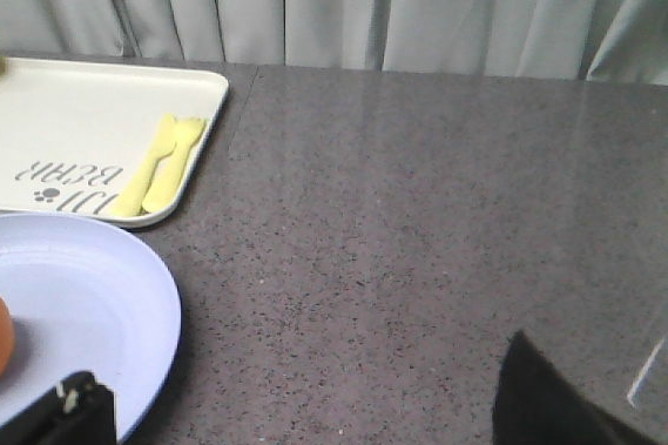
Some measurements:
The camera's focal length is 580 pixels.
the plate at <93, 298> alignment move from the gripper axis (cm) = left by 13.2 and down by 9.2
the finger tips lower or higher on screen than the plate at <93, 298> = lower
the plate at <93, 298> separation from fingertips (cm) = 29.2
